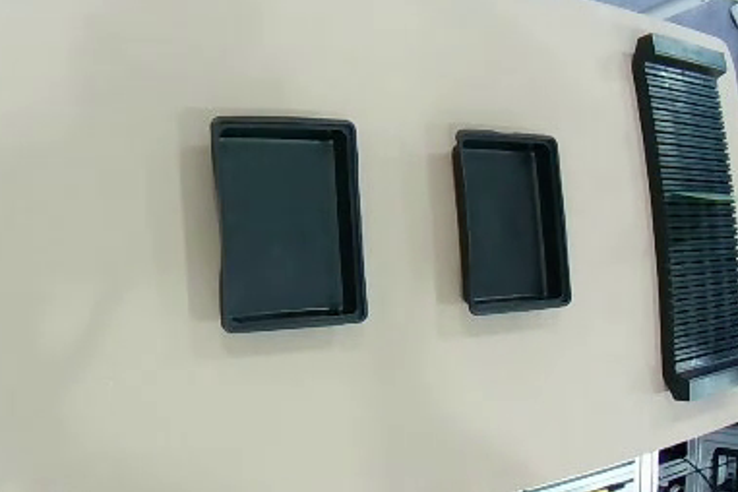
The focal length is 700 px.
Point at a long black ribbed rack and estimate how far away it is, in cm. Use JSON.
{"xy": [675, 70], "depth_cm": 81.8}
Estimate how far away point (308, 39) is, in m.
0.657
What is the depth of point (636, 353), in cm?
80.6
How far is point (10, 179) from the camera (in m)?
0.561
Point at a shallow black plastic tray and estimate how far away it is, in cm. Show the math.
Pixel: (287, 171)
Edges: (282, 119), (294, 326)
Size in the image = sqrt((294 - 282)^2 + (326 - 119)^2) = 207 px
Real size ≈ 18.8 cm
Distance = focal length * real size / size in the image = 700 * 18.8 / 207 = 63.6 cm
